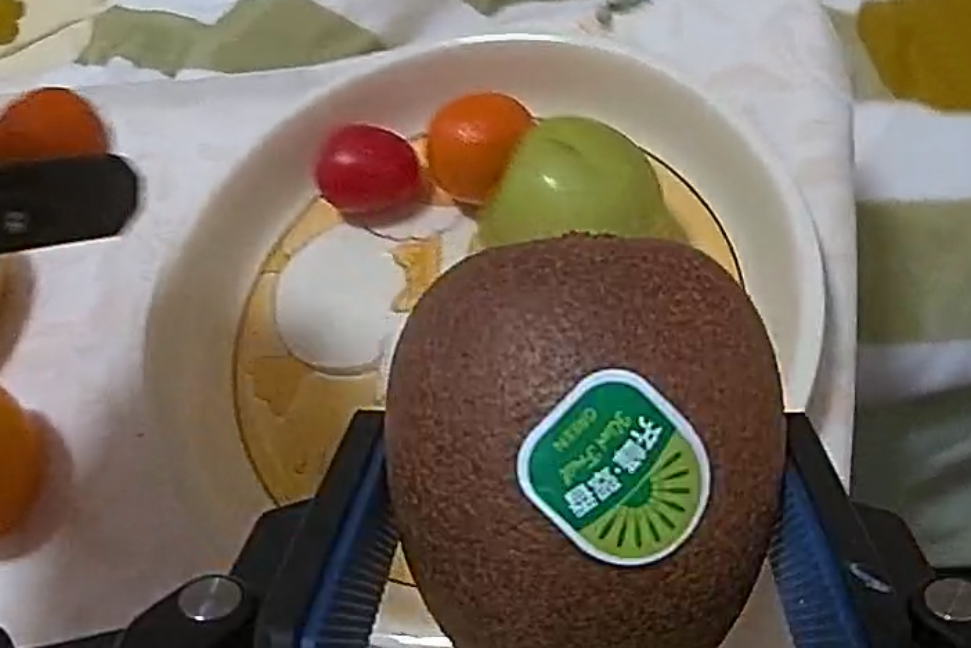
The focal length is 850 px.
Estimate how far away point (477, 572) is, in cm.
9.1
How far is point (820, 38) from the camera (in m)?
0.300
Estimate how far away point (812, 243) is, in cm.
22.5
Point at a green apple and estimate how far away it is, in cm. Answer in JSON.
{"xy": [576, 172], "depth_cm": 22.6}
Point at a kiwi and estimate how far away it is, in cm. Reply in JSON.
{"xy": [584, 398], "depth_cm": 9.2}
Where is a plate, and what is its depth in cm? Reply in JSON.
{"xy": [253, 423], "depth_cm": 24.6}
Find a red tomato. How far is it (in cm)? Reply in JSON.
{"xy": [368, 166], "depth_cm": 27.2}
